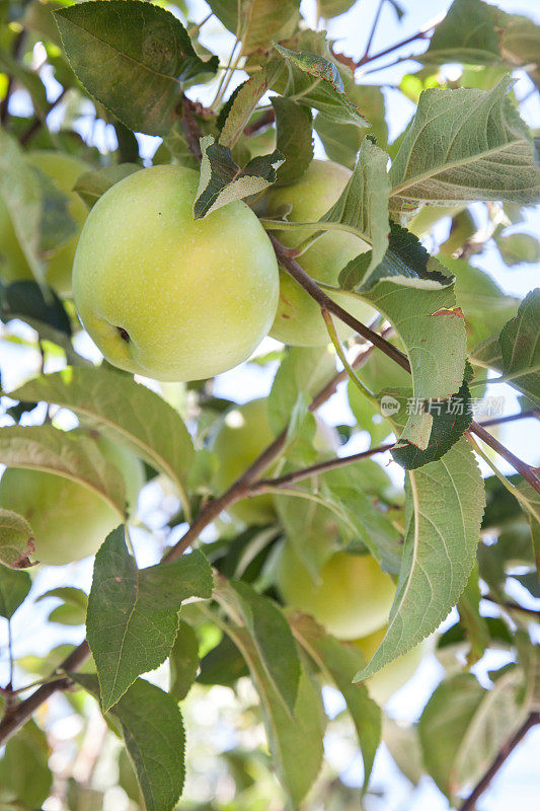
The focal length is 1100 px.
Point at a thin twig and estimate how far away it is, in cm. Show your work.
Position in the image: (318, 468)
Edges: (249, 490), (394, 444)
Apparent span = √((394 - 249)² + (490 - 444)²) = 152 px
Physical span ≈ 6.6 cm
Distance = focal length · physical span / apparent span = 1100 · 6.6 / 152 = 47.8 cm
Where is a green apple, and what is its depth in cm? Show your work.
Position in the image: (172, 278)
Edges: (101, 197), (243, 359)
Apparent span = √((243 - 101)² + (359 - 197)²) = 215 px
Physical span ≈ 7.1 cm
Distance = focal length · physical span / apparent span = 1100 · 7.1 / 215 = 36.3 cm
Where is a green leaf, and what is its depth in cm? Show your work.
Position in the image: (433, 550)
Edges: (364, 678), (465, 441)
Apparent span = √((465 - 364)² + (678 - 441)²) = 258 px
Physical span ≈ 8.7 cm
Distance = focal length · physical span / apparent span = 1100 · 8.7 / 258 = 37.1 cm
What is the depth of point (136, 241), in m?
0.354
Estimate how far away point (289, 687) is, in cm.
46.6
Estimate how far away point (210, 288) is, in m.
0.357
